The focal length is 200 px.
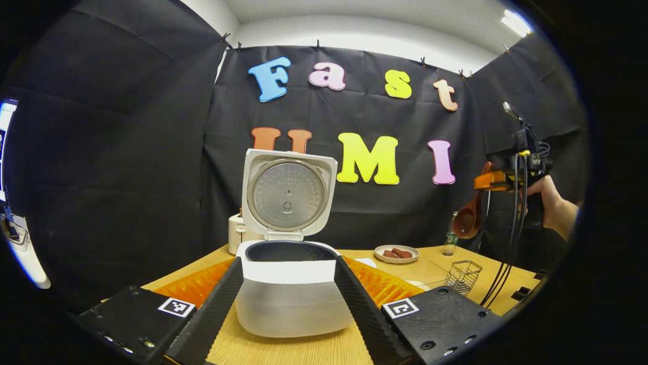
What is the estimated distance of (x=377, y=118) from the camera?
97.3 cm

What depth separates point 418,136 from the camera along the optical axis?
97.1 centimetres

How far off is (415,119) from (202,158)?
116.2 cm

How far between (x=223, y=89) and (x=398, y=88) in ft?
3.293

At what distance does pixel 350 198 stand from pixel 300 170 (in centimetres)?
54.9

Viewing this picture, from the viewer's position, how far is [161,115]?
570 millimetres

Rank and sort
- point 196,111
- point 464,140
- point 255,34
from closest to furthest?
1. point 196,111
2. point 464,140
3. point 255,34

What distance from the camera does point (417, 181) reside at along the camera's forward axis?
95.9cm

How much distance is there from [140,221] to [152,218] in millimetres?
65

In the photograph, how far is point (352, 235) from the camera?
934mm

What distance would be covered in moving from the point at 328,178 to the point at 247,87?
2.886 ft

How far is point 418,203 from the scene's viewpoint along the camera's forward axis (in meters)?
0.956

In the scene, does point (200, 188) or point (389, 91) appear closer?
point (200, 188)

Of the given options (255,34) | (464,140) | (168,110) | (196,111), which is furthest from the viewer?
(255,34)

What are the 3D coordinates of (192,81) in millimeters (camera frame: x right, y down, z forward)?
(-628, -567, 698)

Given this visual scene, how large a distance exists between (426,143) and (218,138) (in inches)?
43.37

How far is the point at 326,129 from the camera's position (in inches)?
38.12

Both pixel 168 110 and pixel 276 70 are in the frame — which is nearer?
pixel 168 110

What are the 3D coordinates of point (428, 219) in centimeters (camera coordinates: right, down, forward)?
(57.1, 23.0, 95.1)

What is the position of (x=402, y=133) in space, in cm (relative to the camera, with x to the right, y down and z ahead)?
(42.4, -28.9, 97.5)

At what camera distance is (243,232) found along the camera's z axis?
1.925 ft

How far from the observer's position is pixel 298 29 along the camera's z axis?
1.241m
